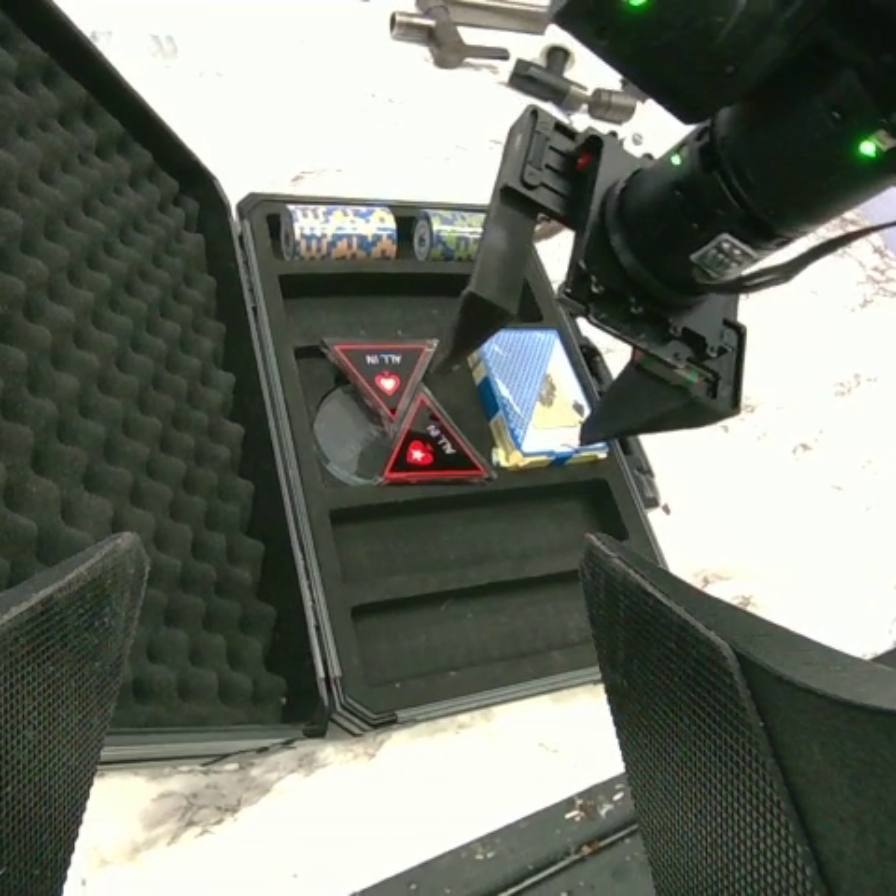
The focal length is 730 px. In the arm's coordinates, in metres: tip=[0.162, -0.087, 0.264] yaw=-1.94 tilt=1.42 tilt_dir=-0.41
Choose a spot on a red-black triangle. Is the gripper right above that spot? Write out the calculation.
Red-black triangle: pixel (432, 452)
Going straight down, the gripper lands at: (252, 723)
Error right in the image ≈ 0.084 m
Error up in the image ≈ 0.148 m
Image right, in the arm's axes = (cos(yaw), sin(yaw)) = (cos(-1.94), sin(-1.94)) = (-0.361, -0.933)
Image up, in the arm's axes = (-sin(yaw), cos(yaw)) = (0.933, -0.361)
Move = error right * image right + error up * image up = 0.084 * (-0.361, -0.933) + 0.148 * (0.933, -0.361) = (0.108, -0.132) m
New position = tip + move = (0.162, -0.087) + (0.108, -0.132) = (0.270, -0.219) m
Distance to move = sqrt(0.108^2 + (-0.132)^2) = 0.171 m
Lined up (within 0.02 m)? 0.171 >= 0.02, so no
